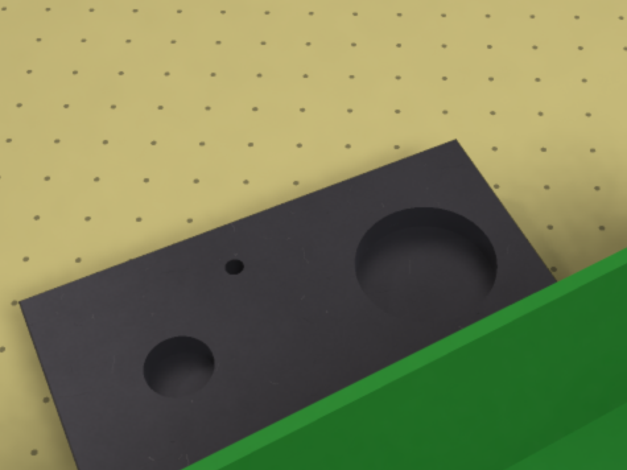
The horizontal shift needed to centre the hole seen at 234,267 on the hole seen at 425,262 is 0.05 m.
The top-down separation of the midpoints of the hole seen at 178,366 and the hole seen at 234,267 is 0.03 m.
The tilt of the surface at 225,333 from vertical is 90°.
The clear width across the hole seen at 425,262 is 0.04 m.
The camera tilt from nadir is 37°.
